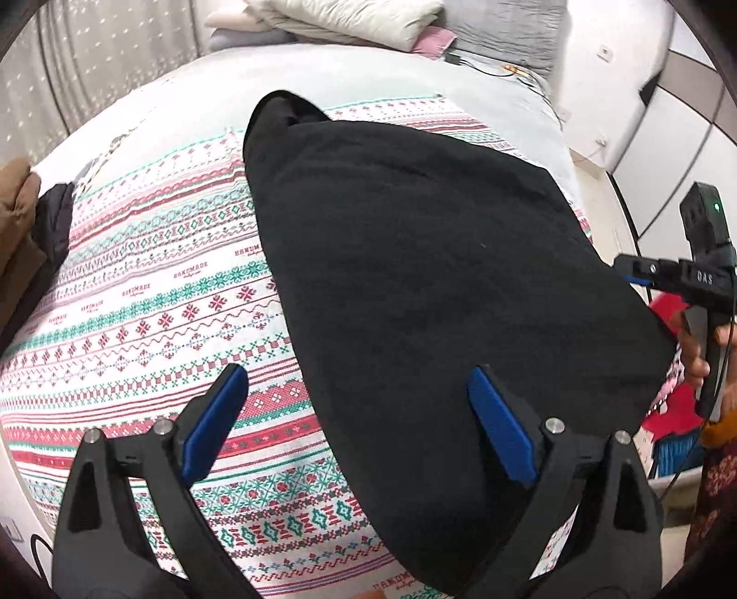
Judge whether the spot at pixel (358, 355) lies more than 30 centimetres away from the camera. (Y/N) N
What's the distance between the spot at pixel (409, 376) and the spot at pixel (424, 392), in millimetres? 11
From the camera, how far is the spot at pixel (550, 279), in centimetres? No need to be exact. 17
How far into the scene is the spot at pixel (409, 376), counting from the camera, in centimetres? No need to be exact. 14
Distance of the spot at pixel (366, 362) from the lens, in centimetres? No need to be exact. 14
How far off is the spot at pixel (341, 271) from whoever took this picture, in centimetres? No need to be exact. 16
